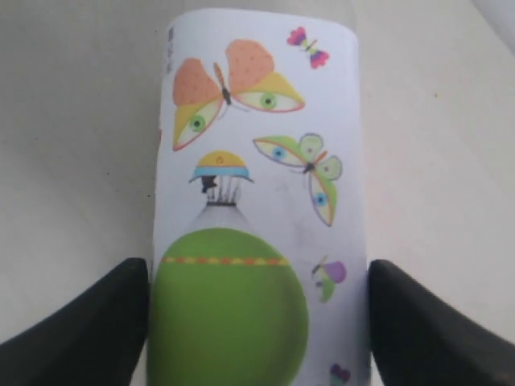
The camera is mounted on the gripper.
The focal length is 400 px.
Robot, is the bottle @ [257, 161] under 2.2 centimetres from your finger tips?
no
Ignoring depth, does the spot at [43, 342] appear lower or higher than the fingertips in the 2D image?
lower
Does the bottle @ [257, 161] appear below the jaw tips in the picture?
no
